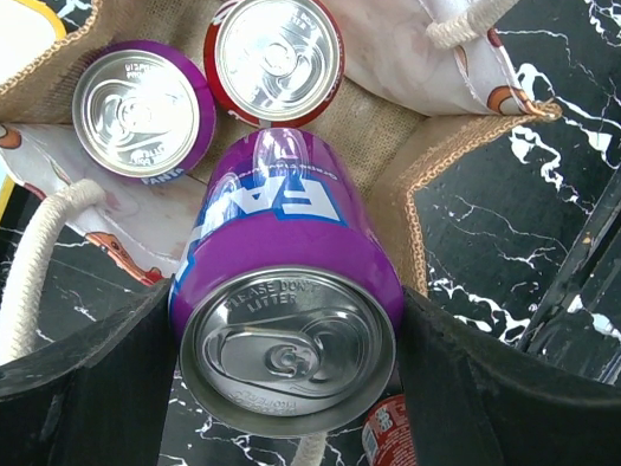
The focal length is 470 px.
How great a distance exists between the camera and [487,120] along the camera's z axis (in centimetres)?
20.0

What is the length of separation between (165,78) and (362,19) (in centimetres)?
11.5

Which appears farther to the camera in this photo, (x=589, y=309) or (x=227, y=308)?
(x=589, y=309)

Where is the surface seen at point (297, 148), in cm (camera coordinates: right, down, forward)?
(-0.5, -3.0, 16.5)

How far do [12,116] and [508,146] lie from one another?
1.016 feet

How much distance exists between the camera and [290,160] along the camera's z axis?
0.152 metres

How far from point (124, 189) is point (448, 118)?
0.171 metres

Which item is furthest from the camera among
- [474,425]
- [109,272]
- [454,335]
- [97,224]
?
[109,272]

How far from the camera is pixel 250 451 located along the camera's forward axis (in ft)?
1.211

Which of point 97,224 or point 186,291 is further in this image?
point 97,224

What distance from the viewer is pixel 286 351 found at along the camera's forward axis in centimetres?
11.3

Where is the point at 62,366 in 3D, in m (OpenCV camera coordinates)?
(-0.042, 0.023, 0.077)

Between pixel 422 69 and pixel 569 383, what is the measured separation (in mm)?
188

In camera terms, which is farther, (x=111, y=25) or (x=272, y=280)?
(x=111, y=25)

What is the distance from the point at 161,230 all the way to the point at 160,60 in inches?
3.18

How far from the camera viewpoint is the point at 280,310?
108 mm

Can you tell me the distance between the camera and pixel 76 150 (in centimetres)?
20.6

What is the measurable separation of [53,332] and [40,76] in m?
0.229

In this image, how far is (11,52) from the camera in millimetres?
250

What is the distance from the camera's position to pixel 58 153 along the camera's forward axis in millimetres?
191

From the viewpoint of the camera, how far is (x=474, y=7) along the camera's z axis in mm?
169

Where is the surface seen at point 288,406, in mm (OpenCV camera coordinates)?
(-6, 46, 123)

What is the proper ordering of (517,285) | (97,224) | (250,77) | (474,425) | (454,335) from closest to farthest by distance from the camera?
(474,425) < (454,335) < (97,224) < (250,77) < (517,285)
